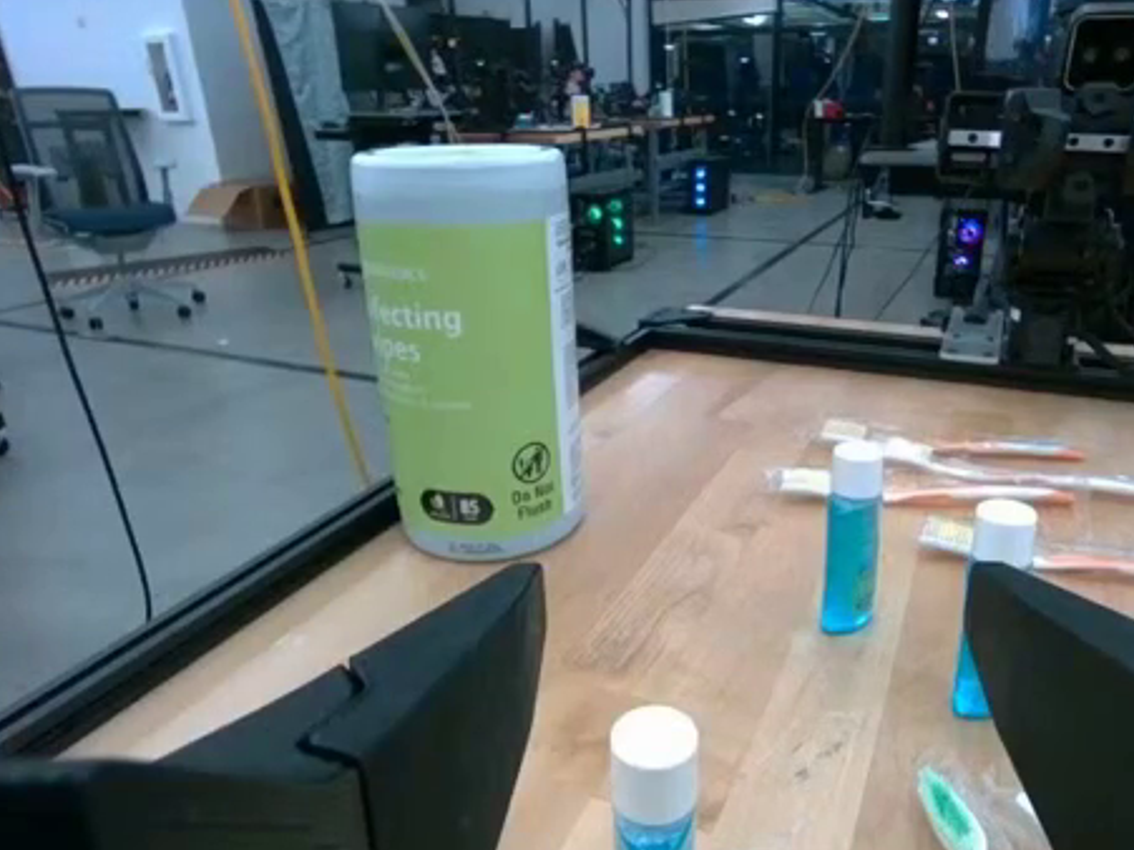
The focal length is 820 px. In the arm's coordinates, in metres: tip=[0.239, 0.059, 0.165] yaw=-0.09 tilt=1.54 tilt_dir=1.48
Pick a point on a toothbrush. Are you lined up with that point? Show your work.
Toothbrush: at (954, 821)
Where the gripper would land if lowered straight down: below the picture
Gap right in the picture ≈ 0.082 m
Gap up in the picture ≈ 0.116 m
Picture right, in the arm's axes = (cos(yaw), sin(yaw)) = (cos(-0.09), sin(-0.09)) = (0.996, -0.090)
Picture up, in the arm's axes = (-sin(yaw), cos(yaw)) = (0.090, 0.996)
Move = gap right × picture right + gap up × picture up = 0.082 × (0.996, -0.090) + 0.116 × (0.090, 0.996) = (0.092, 0.108) m
Target = tip + move = (0.239, 0.059) + (0.092, 0.108) = (0.331, 0.167) m
Length of the move = √(0.092² + 0.108²) = 0.142 m
Lined up (within 0.02 m)? 0.142 ≥ 0.02, so no
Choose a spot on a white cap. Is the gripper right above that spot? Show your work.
White cap: at (652, 733)
Where the gripper would land if lowered straight down: below the picture
Gap right in the picture ≈ -0.018 m
Gap up in the picture ≈ 0.070 m
Picture right, in the arm's axes = (cos(yaw), sin(yaw)) = (cos(-0.09), sin(-0.09)) = (0.996, -0.090)
Picture up, in the arm's axes = (-sin(yaw), cos(yaw)) = (0.090, 0.996)
Move = gap right × picture right + gap up × picture up = -0.018 × (0.996, -0.090) + 0.070 × (0.090, 0.996) = (-0.012, 0.071) m
Target = tip + move = (0.239, 0.059) + (-0.012, 0.071) = (0.227, 0.130) m
Length of the move = √((-0.012)² + 0.071²) = 0.072 m
Lined up (within 0.02 m)? 0.072 ≥ 0.02, so no
